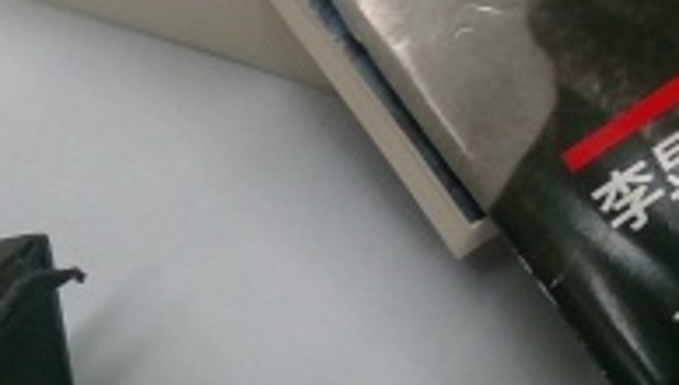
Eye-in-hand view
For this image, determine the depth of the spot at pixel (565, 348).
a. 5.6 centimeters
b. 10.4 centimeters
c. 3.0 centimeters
b
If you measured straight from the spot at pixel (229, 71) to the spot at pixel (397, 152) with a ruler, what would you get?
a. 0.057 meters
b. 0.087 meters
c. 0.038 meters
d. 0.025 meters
c
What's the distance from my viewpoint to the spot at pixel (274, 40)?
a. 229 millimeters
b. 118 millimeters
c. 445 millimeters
b
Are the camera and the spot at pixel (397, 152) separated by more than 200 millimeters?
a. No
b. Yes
a
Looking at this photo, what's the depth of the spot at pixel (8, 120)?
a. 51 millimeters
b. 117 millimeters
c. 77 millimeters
b
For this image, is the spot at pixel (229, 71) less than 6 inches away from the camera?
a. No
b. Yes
b
